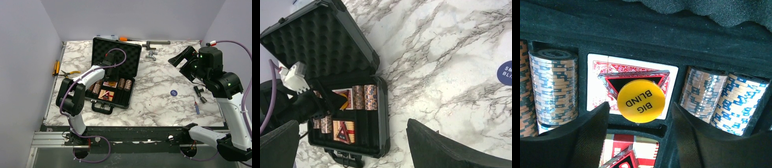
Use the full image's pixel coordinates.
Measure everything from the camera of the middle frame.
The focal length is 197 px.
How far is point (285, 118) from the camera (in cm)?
43.6
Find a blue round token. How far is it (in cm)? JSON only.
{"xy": [509, 72], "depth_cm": 36.8}
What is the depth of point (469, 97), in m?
0.416
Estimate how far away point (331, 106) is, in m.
0.507
